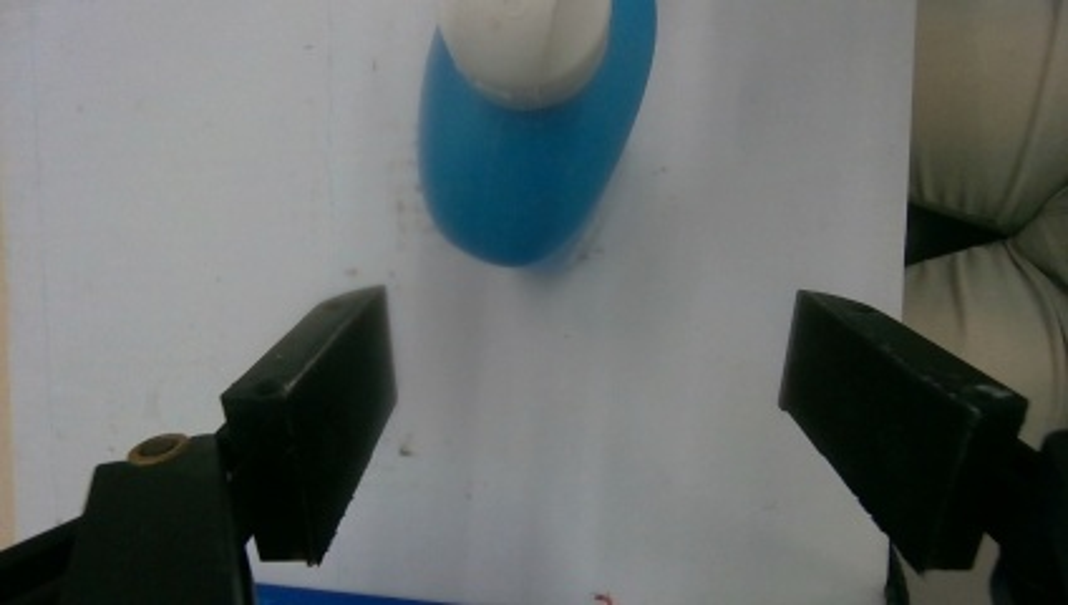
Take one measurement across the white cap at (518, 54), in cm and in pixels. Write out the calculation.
True size ≈ 2.8 cm
Opposite edges: (452, 54), (603, 54)
Size in the image = 603 - 452 = 151 px
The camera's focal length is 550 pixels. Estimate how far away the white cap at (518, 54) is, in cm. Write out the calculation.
Depth = focal length · true size / size in the image = 550 · 2.8 / 151 = 10.2 cm
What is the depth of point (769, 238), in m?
0.277
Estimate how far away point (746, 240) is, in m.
0.278
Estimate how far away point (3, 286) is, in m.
0.320
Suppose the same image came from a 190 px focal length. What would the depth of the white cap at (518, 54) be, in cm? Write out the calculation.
Depth = focal length · true size / size in the image = 190 · 2.8 / 151 = 3.5 cm
